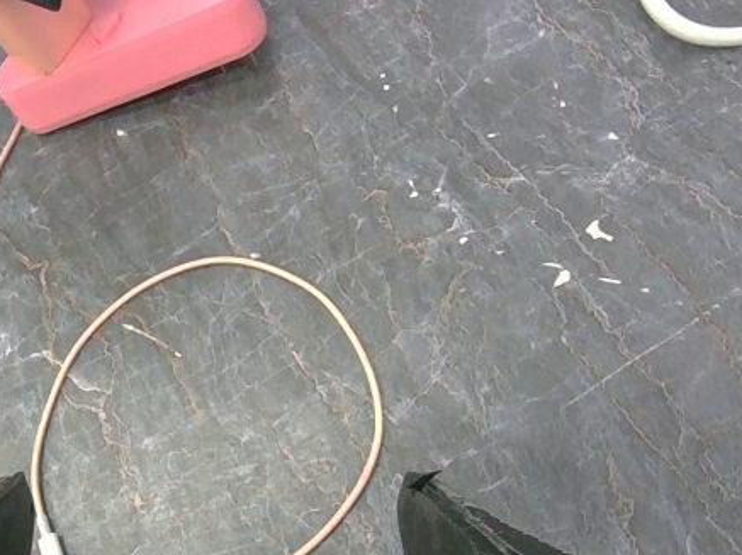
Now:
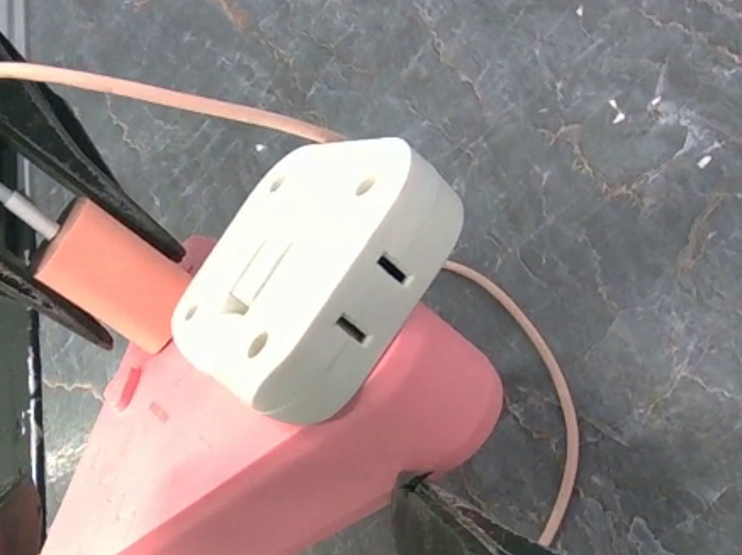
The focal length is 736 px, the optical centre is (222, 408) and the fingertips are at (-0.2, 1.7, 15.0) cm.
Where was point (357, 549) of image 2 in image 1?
[184, 485]
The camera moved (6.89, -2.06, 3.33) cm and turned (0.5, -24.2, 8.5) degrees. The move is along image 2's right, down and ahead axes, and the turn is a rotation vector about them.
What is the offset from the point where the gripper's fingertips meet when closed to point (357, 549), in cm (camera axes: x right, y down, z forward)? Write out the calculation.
Same point in image 1: (184, 485)
Lens distortion: small
Without the rotation = (184, 485) rotated by (-0.5, 24.2, -8.5) degrees = (521, 478)
Disparity in x = 521 − 357 = 164 px
Pixels from centre = 521 − 222 = 299 px
Depth = (focal length × move right − pixels from centre × move ahead) / disparity = (736 × 6.89 − 299 × 3.33) / 164 = (5071.04 − 995.67) / 164 = 4075.37 / 164 = 24.8 cm
Right of the camera = (x − centre x) × depth / focal length = (357 − 222) × 24.8 / 736 = 4.5 cm
Down from the camera = (y − centre y) × depth / focal length = (549 − 408) × 24.8 / 736 = 4.8 cm
Offset = (right, down, depth) − fingertips = (4.5, 4.8, 24.8) − (-0.2, 1.7, 15.0) = (4.7, 3.1, 9.8) cm
Between the fingers? no
